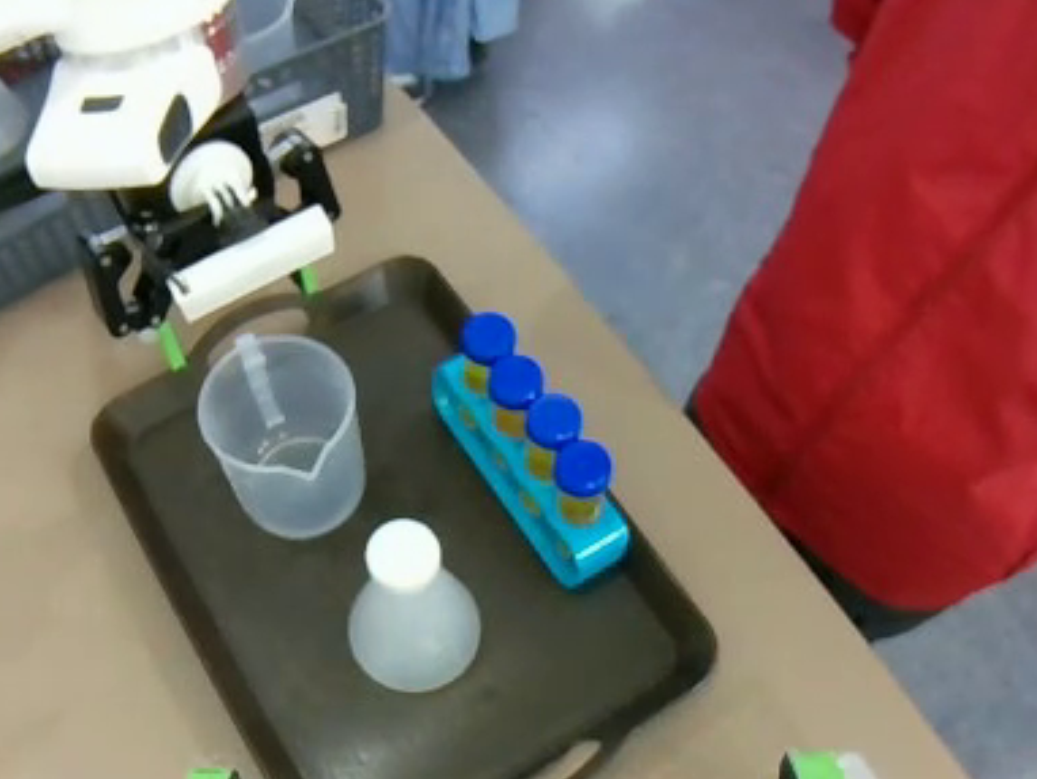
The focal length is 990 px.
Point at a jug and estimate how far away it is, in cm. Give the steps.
Position in the image: (283, 432)
Opposite edges: (280, 335), (280, 536)
Size in the image = 536 − 335 = 201 px
True size ≈ 12.9 cm
Distance = focal length × true size / size in the image = 990 × 12.9 / 201 = 63.5 cm
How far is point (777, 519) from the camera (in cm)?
84.7
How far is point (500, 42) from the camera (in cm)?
221.2
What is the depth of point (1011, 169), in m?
0.495
